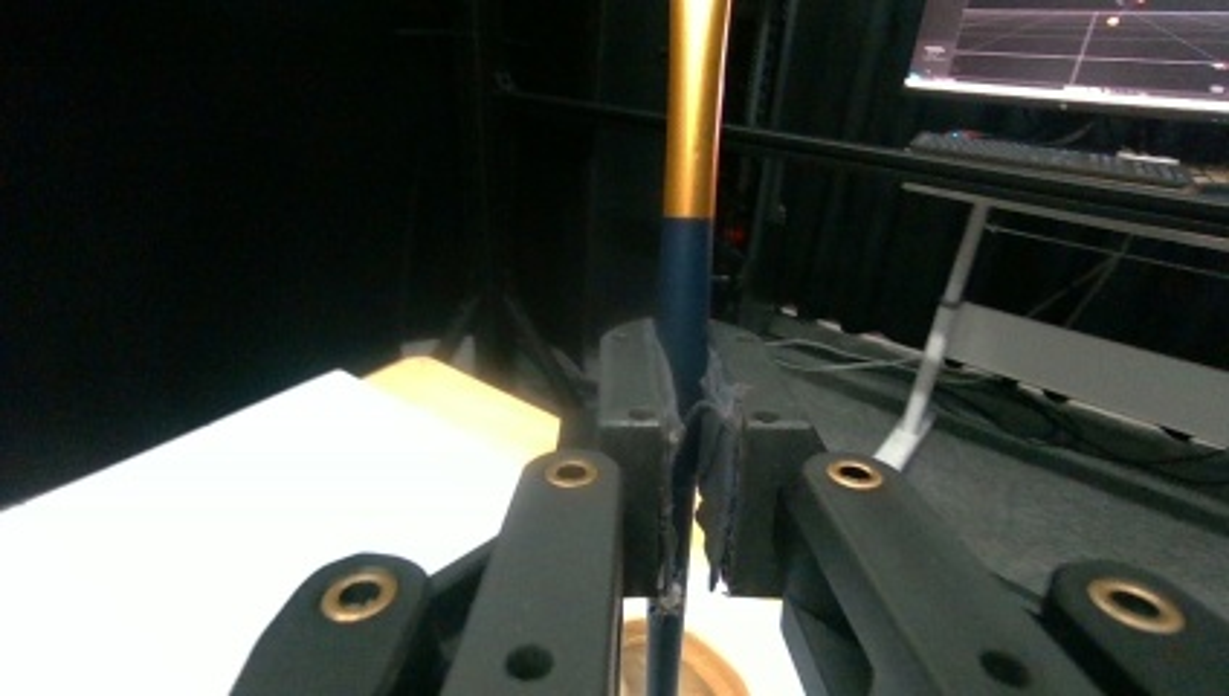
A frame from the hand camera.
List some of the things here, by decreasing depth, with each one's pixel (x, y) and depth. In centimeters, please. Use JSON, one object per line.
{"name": "desk with white legs", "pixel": [1134, 384], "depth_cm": 132.7}
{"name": "computer monitor", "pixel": [1140, 56], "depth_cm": 113.3}
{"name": "black keyboard", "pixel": [1088, 163], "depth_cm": 106.8}

